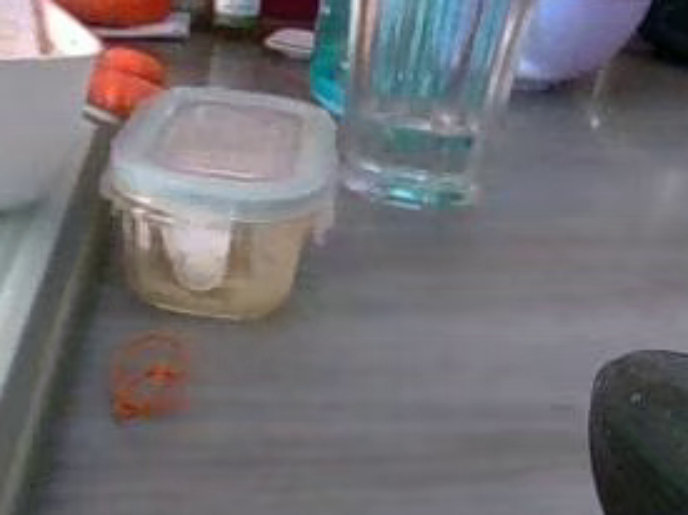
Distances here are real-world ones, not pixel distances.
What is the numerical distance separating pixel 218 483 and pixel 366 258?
13.6cm

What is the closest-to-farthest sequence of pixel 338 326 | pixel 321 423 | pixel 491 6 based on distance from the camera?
pixel 321 423, pixel 338 326, pixel 491 6

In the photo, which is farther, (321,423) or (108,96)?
(108,96)

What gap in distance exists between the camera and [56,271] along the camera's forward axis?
267 mm

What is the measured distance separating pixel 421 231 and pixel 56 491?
19.4cm

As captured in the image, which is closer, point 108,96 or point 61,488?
point 61,488

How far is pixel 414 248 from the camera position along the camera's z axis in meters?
0.363

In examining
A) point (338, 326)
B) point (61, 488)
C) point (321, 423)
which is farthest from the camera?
point (338, 326)

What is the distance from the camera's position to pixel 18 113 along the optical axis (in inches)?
10.79

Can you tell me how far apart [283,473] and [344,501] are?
16mm

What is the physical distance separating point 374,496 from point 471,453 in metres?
0.033

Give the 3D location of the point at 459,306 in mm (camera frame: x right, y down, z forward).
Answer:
(36, 16, 328)

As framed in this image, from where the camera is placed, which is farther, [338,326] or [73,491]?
[338,326]

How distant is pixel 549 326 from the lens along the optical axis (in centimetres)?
32.3

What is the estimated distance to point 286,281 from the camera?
11.92 inches

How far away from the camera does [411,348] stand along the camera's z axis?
0.980 ft

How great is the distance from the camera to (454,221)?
0.389 m

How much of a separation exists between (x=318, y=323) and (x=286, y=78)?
25.8 centimetres

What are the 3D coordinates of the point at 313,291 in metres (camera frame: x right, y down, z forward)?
(-0.010, 0.011, 0.323)

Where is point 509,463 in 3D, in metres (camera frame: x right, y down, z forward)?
(0.040, 0.051, 0.254)

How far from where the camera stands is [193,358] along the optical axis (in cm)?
27.7

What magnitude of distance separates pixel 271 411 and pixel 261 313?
1.88 inches

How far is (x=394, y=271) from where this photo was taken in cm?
34.4
